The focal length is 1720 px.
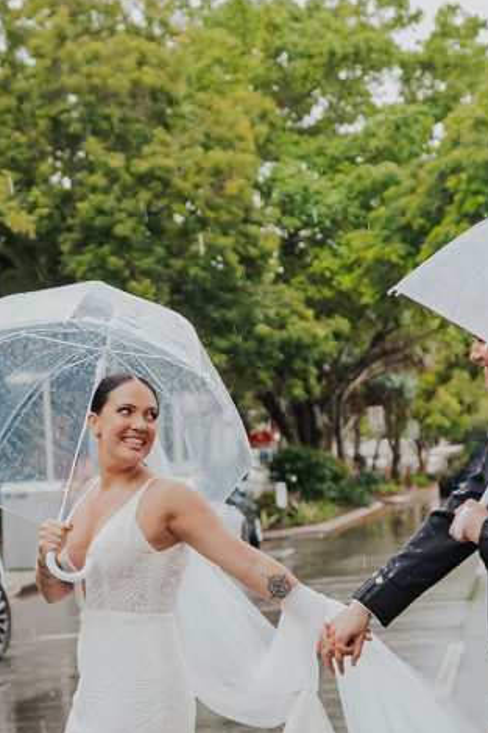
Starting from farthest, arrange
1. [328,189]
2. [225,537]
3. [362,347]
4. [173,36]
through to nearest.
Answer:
[362,347], [328,189], [173,36], [225,537]

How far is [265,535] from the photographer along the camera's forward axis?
36.6m

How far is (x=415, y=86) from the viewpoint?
46.6m

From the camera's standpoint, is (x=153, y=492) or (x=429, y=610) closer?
(x=153, y=492)

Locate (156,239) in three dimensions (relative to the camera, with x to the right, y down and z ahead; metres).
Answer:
(-1.70, -2.47, 34.11)

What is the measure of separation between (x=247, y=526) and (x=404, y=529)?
7679 mm

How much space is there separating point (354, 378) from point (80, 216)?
20974 mm

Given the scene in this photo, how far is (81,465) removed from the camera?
5862mm

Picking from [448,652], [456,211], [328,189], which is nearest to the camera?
[448,652]

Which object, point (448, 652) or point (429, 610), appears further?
point (429, 610)

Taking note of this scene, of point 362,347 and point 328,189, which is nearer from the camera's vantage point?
point 328,189

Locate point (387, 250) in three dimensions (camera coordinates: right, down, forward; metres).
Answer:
(2.66, -2.14, 32.00)

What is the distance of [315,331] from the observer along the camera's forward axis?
1480 inches

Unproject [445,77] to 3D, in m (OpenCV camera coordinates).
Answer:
(5.34, -7.64, 46.15)

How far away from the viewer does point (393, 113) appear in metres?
44.6

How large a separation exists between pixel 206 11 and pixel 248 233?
14.1 meters

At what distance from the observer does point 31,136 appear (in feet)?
111

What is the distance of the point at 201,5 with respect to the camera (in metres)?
47.7

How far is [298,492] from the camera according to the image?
46579 mm

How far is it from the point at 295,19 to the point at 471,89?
5.11 metres

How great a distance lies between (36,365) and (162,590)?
1.24m

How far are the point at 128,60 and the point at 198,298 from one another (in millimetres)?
4862

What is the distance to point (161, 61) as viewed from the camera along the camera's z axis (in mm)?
34277
